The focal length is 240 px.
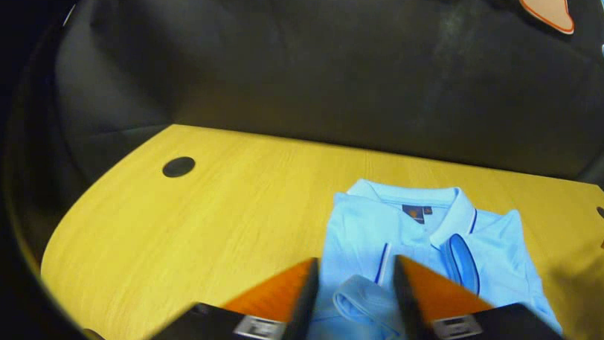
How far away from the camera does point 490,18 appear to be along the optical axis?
0.174 metres

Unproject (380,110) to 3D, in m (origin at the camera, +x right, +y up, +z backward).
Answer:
(0.113, 0.101, -0.326)

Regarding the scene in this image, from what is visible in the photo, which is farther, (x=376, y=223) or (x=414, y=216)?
(x=414, y=216)

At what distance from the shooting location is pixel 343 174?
32.4 cm

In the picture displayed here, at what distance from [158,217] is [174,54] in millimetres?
296

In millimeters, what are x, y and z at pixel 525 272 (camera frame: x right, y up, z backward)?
(225, -131, -143)

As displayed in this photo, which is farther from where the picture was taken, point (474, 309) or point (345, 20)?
point (345, 20)

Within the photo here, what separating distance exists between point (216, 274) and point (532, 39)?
50.2cm

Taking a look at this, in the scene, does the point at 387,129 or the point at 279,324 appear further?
the point at 387,129

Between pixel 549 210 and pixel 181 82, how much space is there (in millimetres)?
678

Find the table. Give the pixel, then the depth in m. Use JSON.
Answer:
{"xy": [193, 228], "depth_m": 0.237}

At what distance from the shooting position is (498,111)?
10.14 inches

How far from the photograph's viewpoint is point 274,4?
248 millimetres

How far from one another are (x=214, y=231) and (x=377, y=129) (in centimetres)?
28.2

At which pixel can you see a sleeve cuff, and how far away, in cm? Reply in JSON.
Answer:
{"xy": [361, 299], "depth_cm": 15.0}

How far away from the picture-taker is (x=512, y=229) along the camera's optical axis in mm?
190

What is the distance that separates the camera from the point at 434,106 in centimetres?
29.6

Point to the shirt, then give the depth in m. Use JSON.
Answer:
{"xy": [402, 243], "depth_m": 0.205}

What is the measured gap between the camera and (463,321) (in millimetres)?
55

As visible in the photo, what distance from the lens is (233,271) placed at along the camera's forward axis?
0.645 ft
